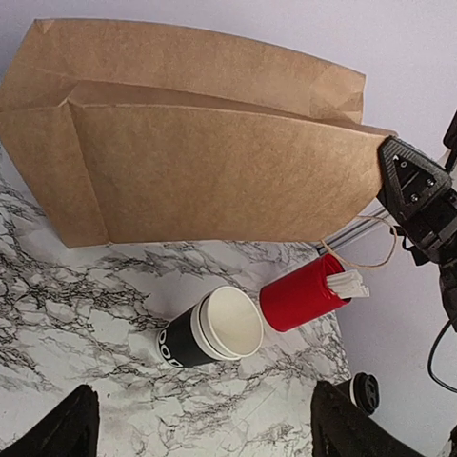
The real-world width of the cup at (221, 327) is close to 8 centimetres.
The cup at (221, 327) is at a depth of 35 centimetres.
